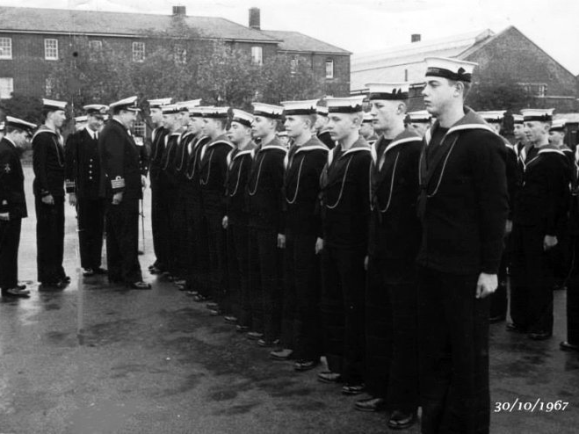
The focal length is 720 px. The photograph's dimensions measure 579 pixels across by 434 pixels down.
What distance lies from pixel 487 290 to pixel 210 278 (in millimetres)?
5137

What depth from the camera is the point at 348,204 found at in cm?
584

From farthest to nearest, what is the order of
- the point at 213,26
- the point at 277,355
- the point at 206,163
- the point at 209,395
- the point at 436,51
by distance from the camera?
the point at 213,26, the point at 436,51, the point at 206,163, the point at 277,355, the point at 209,395

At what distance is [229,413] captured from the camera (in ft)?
17.4

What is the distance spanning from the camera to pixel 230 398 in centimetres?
563

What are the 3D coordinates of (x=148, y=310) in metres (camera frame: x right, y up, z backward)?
(-1.72, -1.14, -8.70)

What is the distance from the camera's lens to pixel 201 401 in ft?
18.2

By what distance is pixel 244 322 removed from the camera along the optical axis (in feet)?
25.3

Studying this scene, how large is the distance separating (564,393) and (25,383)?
175 inches

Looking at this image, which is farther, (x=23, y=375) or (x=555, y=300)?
(x=555, y=300)

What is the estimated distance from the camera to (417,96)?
691 inches

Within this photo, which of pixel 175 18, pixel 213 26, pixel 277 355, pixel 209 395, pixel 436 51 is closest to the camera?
pixel 209 395

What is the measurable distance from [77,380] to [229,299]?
2454 mm

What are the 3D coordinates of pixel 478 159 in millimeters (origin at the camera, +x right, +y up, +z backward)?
(1176, 359, -4510)

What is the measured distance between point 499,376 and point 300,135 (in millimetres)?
2784

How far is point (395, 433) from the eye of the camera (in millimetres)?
5015

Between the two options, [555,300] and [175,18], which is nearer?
[555,300]

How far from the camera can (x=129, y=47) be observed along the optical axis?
2519 cm

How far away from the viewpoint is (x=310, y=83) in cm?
3083

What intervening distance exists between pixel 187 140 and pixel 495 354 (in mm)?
4950

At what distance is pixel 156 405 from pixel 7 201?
15.9 feet

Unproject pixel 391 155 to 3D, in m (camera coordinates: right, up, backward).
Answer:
(0.76, 0.45, -5.36)

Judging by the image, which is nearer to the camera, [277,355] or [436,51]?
[277,355]
